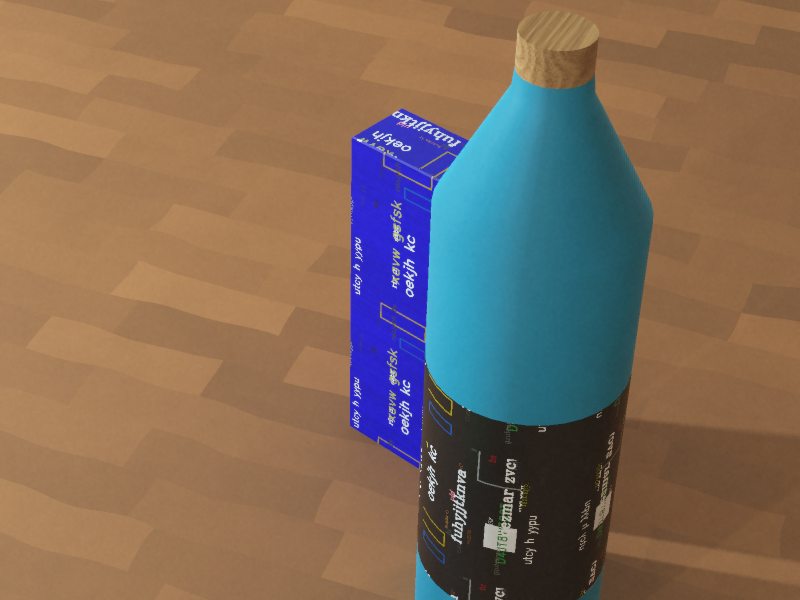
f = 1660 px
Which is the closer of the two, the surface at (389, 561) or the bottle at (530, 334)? The bottle at (530, 334)
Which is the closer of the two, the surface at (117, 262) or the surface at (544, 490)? The surface at (544, 490)
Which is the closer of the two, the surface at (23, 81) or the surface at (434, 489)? The surface at (434, 489)
